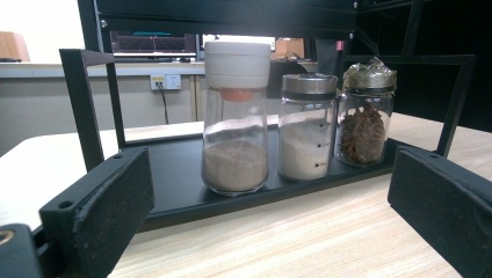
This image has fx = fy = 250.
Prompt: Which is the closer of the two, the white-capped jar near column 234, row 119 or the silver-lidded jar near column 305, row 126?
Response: white-capped jar

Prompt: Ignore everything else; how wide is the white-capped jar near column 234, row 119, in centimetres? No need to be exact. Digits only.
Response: 6

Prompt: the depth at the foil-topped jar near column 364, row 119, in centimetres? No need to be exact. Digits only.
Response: 32

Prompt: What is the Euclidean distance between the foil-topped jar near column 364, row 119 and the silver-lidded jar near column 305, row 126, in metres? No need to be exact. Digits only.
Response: 0.11

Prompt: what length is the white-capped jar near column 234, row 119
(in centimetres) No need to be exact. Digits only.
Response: 14

